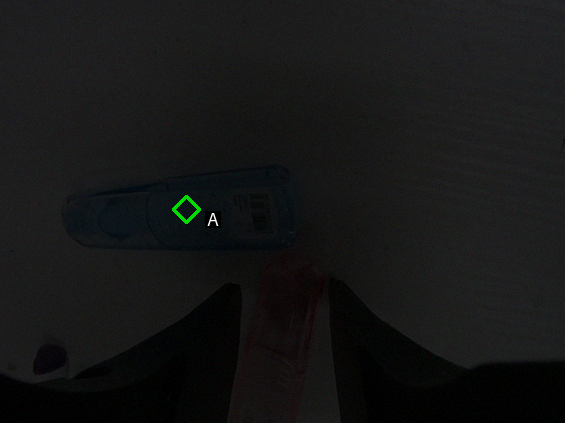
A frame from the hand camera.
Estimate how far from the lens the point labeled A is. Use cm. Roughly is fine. 13 centimeters
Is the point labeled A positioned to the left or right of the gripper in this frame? left
